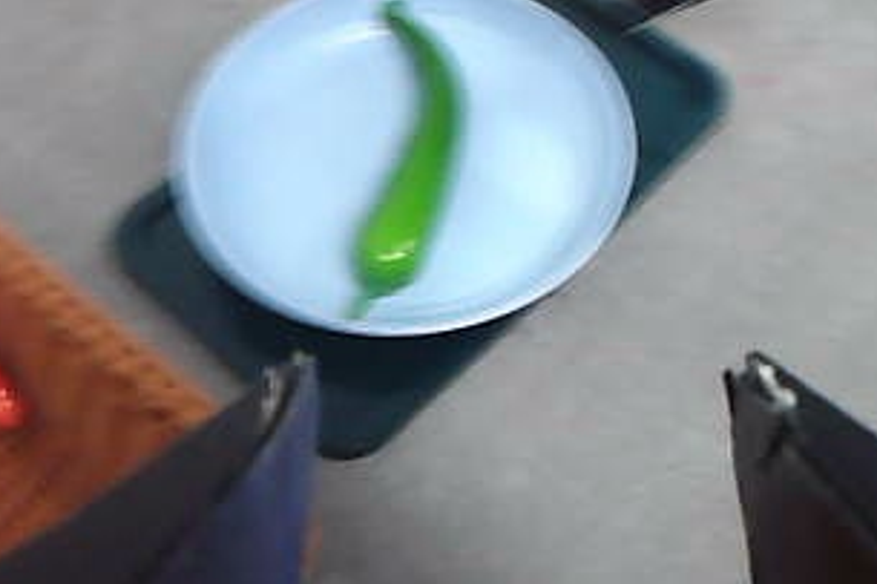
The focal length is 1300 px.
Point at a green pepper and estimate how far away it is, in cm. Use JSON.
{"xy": [395, 237], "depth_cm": 55.5}
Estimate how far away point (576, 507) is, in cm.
50.9
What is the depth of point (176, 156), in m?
0.61
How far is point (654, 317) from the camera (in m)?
0.56
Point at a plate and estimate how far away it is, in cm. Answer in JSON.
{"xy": [291, 133], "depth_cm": 61.5}
